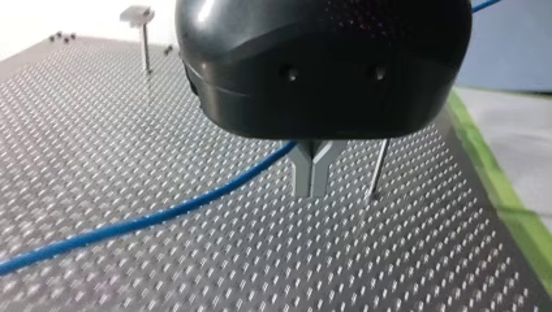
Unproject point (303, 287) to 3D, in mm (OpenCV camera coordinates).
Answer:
(21, 108, 356)

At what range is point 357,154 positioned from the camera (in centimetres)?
56.5

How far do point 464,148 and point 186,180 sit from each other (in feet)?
1.376

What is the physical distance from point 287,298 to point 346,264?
77 millimetres

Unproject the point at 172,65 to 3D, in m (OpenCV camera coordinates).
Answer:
(-0.211, -0.201, 0.774)

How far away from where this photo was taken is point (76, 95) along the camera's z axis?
62.5 cm

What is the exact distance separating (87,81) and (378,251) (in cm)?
55.8

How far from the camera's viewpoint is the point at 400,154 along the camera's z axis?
0.577 meters

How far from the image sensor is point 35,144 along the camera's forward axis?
1.642ft

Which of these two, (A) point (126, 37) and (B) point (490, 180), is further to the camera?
(A) point (126, 37)

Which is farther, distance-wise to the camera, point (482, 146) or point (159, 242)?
point (482, 146)

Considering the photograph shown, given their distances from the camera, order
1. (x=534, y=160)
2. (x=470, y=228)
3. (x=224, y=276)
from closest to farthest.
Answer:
(x=224, y=276) < (x=470, y=228) < (x=534, y=160)

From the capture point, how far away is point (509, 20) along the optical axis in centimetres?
106.9

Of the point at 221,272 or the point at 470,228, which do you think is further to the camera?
the point at 470,228

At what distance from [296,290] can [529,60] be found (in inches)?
35.64

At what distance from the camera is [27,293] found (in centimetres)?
32.2

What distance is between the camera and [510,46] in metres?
0.986

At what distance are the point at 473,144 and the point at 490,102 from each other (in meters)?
0.233

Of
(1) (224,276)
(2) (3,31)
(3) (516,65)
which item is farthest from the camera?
(3) (516,65)

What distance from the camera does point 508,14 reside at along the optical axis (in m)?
1.087

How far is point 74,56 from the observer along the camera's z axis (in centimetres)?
76.0

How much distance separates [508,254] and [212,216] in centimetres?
31.7

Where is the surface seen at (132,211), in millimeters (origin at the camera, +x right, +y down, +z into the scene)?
(-156, 45, 417)
